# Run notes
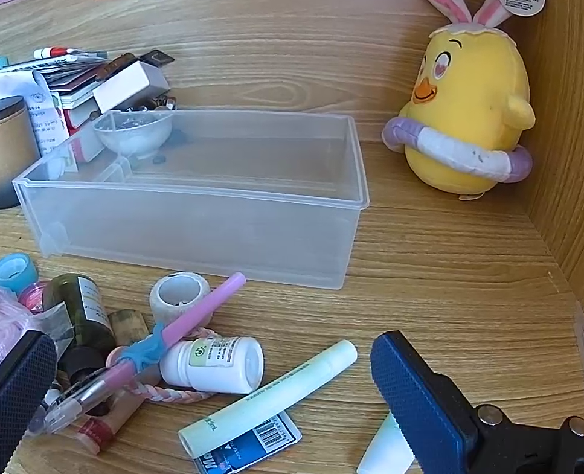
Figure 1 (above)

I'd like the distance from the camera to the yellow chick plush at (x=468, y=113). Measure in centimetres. About 30 cm
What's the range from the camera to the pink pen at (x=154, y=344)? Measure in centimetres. About 17 cm
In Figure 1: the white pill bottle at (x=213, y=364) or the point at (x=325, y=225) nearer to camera The white pill bottle at (x=213, y=364)
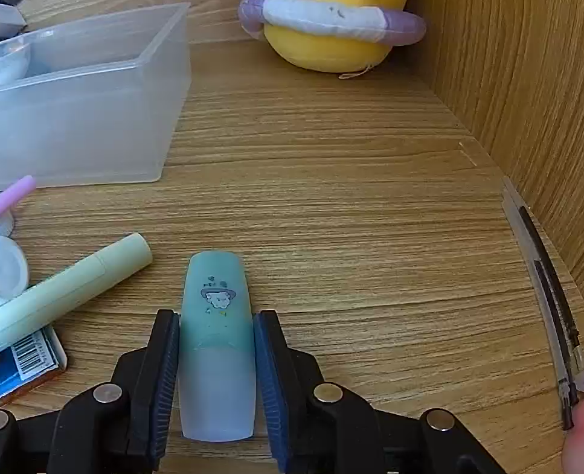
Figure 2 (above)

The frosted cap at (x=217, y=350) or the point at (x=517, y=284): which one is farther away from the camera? The point at (x=517, y=284)
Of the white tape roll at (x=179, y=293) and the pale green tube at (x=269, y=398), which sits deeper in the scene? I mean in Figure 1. The white tape roll
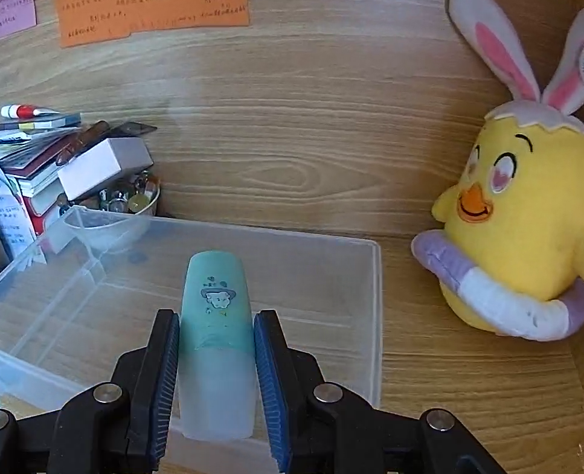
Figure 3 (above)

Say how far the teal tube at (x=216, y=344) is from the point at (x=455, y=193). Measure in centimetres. About 26 cm
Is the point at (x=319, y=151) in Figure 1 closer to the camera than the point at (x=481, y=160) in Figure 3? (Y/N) N
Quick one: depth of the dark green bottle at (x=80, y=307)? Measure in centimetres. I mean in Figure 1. About 18 cm
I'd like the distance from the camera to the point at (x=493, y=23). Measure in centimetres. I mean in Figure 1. About 30 cm
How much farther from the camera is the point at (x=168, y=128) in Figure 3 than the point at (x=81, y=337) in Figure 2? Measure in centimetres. 23 cm
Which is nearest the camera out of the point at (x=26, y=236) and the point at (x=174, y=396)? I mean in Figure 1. The point at (x=174, y=396)
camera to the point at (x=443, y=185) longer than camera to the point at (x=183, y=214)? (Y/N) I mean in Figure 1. Y
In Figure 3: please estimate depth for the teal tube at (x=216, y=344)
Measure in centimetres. About 11 cm
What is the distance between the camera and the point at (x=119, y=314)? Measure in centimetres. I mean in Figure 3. About 29 cm
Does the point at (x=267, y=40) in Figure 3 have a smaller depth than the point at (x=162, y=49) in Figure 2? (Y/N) N
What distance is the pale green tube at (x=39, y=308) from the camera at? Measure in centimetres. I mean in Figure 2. About 11 cm
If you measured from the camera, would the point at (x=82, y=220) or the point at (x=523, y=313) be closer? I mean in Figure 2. The point at (x=523, y=313)
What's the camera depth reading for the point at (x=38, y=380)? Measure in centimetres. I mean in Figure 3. About 16 cm
